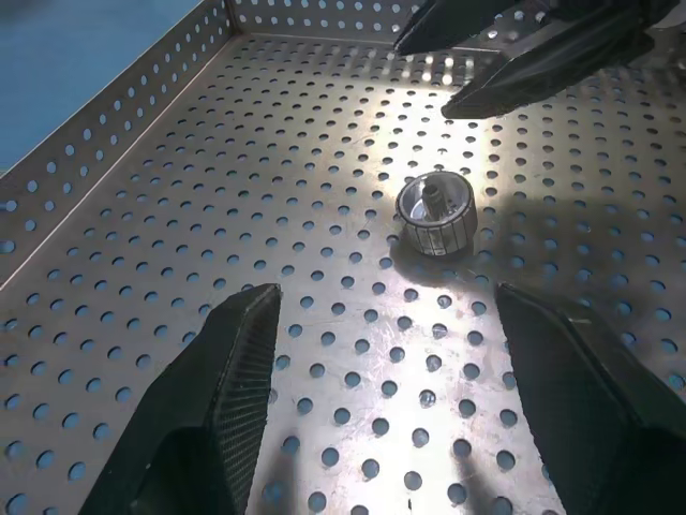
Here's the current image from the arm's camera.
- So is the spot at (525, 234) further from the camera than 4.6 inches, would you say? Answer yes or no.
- Yes
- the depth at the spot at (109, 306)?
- Around 7.7 inches
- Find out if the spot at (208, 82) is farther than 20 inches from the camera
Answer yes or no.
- No
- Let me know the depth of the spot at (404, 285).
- Around 7.5 inches
